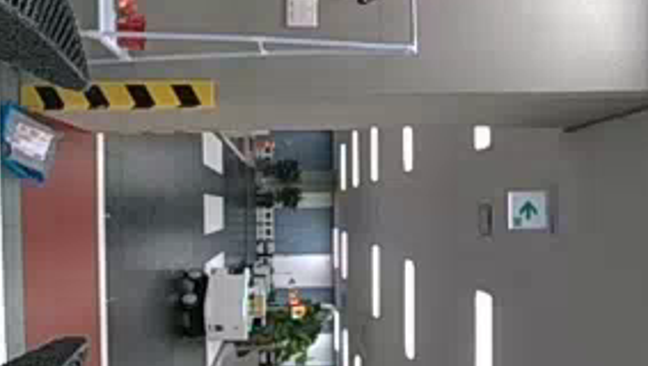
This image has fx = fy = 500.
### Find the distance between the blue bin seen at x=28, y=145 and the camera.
180 cm

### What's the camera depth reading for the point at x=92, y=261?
270 cm

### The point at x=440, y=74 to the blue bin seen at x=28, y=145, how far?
163 cm

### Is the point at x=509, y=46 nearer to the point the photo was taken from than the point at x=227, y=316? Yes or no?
Yes

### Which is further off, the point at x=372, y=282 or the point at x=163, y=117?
The point at x=372, y=282

